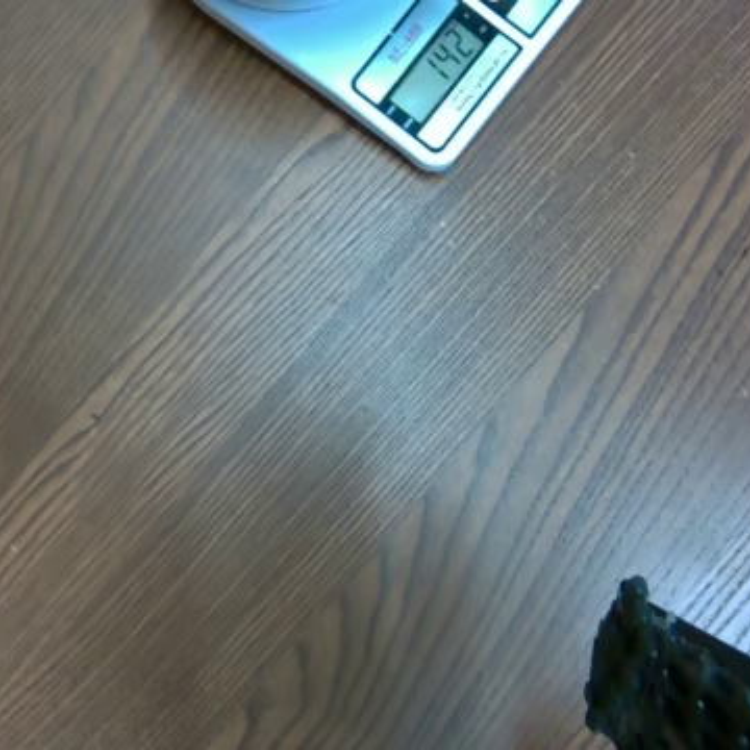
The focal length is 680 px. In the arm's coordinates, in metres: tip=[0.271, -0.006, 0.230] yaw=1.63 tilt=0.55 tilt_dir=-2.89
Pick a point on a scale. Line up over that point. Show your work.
Scale: at (417, 63)
Going straight down, the gripper lands at: (333, 487)
Error right in the image ≈ 0.040 m
Error up in the image ≈ 0.207 m
Image right, in the arm's axes = (cos(yaw), sin(yaw)) = (cos(1.63), sin(1.63)) = (-0.059, 0.998)
Image up, in the arm's axes = (-sin(yaw), cos(yaw)) = (-0.998, -0.059)
Move = error right · image right + error up · image up = 0.040 · (-0.059, 0.998) + 0.207 · (-0.998, -0.059) = (-0.209, 0.028) m
Goal = tip + move = (0.271, -0.006) + (-0.209, 0.028) = (0.062, 0.022) m
Distance to move = √((-0.209)² + 0.028²) = 0.211 m
Lined up to begin with (within 0.02 m)? 0.211 ≥ 0.02, so no
